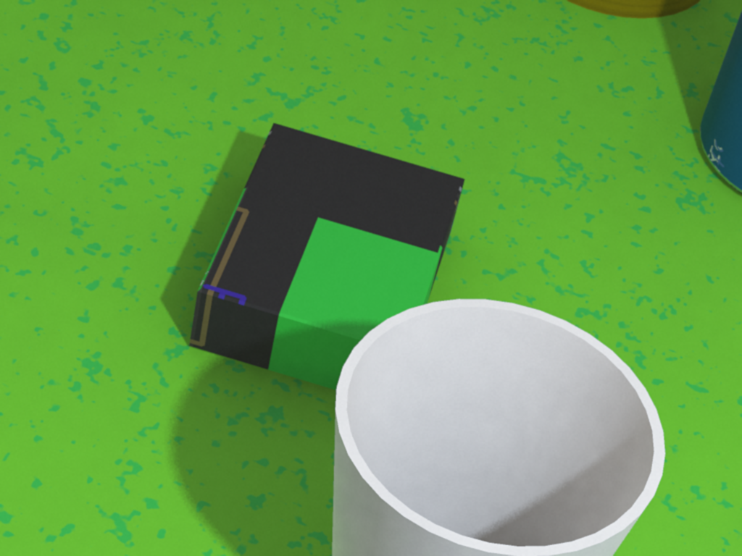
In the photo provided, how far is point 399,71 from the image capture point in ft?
2.640

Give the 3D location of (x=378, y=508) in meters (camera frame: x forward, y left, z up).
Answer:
(0.533, -0.002, -0.059)

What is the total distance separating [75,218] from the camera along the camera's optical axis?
28.30 inches

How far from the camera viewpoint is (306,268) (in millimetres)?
681

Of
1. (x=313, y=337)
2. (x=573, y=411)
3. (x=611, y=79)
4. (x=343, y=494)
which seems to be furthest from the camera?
(x=611, y=79)

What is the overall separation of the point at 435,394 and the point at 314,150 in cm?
15.0

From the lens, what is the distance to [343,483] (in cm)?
55.1

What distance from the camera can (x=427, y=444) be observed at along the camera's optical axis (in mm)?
612

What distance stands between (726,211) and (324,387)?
187mm

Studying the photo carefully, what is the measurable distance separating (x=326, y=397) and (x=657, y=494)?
0.368 ft

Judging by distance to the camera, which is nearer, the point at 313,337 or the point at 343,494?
the point at 343,494

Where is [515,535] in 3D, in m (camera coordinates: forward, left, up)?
(0.625, -0.043, -0.077)

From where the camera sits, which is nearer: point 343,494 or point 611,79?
point 343,494

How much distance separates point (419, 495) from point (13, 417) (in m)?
0.132

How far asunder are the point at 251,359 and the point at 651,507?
13.8 centimetres

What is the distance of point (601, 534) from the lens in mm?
532

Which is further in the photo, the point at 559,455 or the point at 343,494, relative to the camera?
the point at 559,455

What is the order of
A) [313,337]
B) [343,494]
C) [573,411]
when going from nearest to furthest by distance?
[343,494]
[573,411]
[313,337]

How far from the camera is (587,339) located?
58.1cm

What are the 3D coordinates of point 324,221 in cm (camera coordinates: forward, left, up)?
(69.8, 1.5, 1.9)

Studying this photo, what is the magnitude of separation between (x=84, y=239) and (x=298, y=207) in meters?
0.076

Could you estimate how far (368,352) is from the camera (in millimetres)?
566

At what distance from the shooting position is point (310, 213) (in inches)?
27.54
